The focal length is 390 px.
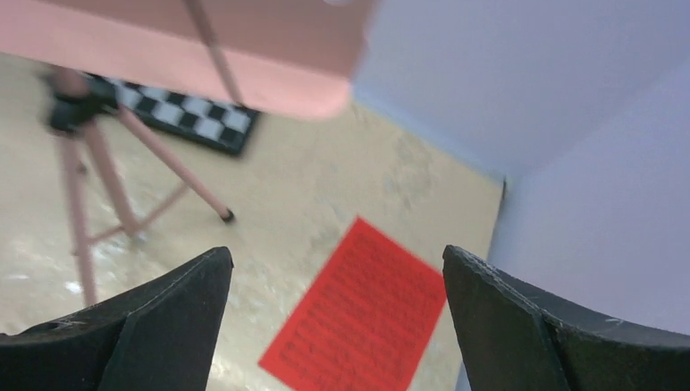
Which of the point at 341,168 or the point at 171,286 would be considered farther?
the point at 341,168

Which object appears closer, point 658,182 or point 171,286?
point 171,286

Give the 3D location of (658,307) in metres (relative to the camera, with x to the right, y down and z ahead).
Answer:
(0.320, 0.114, 0.393)

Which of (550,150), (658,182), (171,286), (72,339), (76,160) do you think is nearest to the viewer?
(72,339)

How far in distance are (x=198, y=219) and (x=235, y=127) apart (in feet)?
0.586

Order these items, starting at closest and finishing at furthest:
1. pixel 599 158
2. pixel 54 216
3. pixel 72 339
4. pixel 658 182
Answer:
pixel 72 339 → pixel 658 182 → pixel 54 216 → pixel 599 158

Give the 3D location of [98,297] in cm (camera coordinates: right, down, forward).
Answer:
(-33.2, 13.7, 50.9)

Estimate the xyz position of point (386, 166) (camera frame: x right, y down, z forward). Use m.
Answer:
(0.081, -0.056, 0.769)

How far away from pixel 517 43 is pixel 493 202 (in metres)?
0.314

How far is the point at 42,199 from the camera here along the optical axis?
0.547m

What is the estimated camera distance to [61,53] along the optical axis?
0.623 feet

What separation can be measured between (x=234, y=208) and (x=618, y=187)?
1.871 ft

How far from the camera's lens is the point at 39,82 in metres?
0.630

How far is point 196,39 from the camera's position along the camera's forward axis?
21.5 cm

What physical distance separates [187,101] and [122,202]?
0.273 meters

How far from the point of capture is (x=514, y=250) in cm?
70.7

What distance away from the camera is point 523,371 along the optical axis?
0.085 meters

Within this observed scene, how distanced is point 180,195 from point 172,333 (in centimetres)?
56.2

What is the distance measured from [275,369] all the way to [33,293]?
1.089 ft

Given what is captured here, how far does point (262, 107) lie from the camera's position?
0.707 feet

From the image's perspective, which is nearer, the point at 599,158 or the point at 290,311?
the point at 290,311

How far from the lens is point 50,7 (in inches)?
7.66

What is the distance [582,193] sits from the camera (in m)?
0.612
